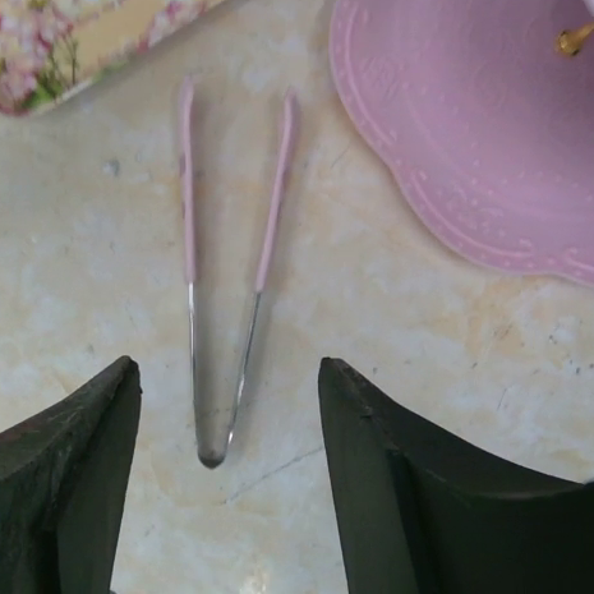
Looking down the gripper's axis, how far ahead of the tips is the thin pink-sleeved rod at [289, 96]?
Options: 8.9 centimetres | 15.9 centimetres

15.9 centimetres

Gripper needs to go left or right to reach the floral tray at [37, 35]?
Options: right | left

left

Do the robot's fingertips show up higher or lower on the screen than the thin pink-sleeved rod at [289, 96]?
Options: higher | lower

lower

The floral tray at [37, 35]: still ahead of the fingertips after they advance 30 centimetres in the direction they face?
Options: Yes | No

No

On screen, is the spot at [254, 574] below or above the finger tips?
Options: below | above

below

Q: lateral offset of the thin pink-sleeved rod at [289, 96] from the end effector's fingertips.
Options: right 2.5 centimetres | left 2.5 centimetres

right 2.5 centimetres

